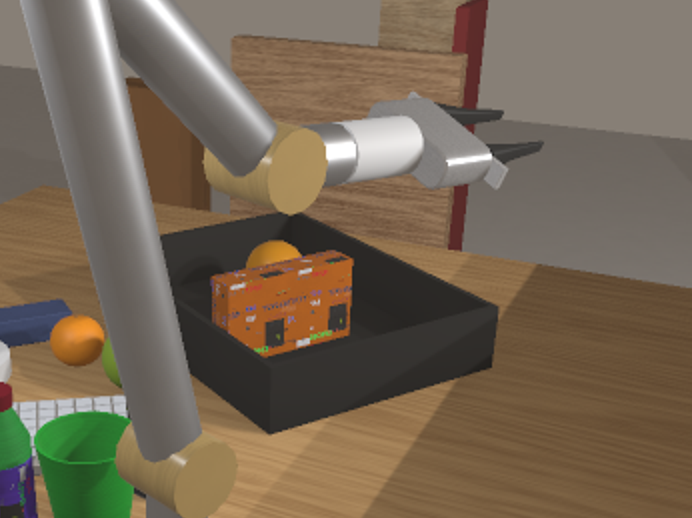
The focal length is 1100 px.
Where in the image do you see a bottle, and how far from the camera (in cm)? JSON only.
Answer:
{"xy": [1, 477], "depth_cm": 83.7}

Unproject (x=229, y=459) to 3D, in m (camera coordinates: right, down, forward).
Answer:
(-0.085, 0.146, 0.790)

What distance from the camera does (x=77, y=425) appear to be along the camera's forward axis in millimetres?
925

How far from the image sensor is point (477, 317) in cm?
121.8

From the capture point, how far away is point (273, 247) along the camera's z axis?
1.375 meters

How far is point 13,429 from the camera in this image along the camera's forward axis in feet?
2.754

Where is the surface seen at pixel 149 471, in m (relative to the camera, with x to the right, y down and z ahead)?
(-0.141, 0.152, 0.771)

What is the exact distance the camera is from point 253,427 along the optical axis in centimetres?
110.2

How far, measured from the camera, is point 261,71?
261.3 centimetres

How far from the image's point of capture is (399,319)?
1.369 m

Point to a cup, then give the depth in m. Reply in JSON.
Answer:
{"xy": [85, 487], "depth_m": 0.858}

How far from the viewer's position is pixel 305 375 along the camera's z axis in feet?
3.581

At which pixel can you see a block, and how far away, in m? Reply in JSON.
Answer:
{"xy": [23, 323], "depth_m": 1.244}
